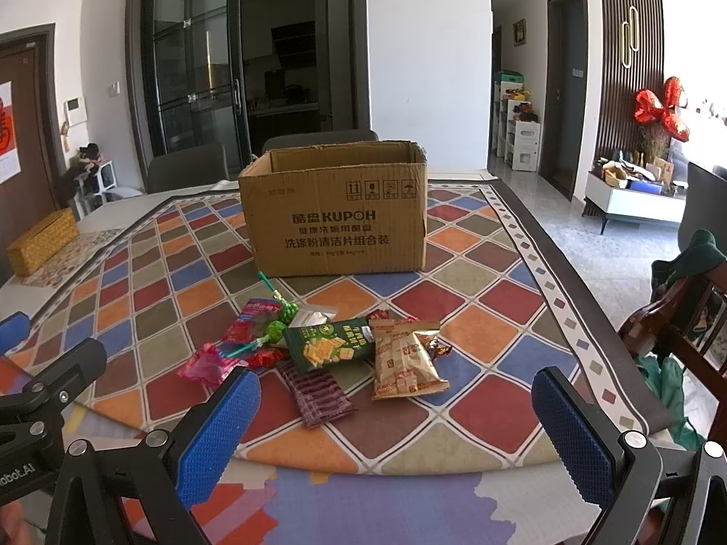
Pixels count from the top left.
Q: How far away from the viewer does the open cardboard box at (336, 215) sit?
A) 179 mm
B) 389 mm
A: B
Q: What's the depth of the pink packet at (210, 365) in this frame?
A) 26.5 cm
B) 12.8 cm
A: A
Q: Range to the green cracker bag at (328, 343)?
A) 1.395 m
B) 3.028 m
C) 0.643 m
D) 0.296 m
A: D
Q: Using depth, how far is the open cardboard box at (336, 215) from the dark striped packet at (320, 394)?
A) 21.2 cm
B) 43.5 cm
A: A
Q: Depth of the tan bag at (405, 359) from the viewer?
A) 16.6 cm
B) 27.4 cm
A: B
